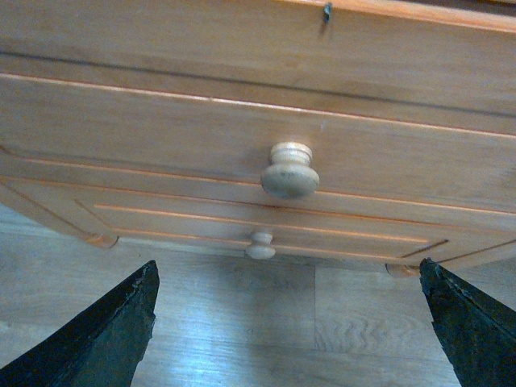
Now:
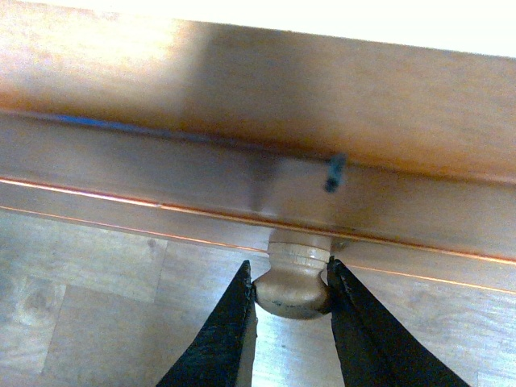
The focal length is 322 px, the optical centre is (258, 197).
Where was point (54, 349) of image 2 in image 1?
out of view
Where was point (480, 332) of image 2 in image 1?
out of view
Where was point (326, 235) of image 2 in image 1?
moved
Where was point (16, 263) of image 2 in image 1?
out of view
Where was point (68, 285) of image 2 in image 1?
out of view
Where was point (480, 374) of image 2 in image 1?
out of view
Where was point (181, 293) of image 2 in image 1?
out of view
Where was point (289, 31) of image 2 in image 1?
out of view
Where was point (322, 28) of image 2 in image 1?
out of view
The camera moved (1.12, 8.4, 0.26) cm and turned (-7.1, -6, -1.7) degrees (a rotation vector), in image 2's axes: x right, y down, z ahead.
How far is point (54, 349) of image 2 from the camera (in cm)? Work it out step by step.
In image 1: out of view, so can't triangulate
Depth ≈ 40.8 cm
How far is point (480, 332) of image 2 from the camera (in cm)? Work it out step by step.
In image 1: out of view, so can't triangulate
Depth ≈ 39.3 cm
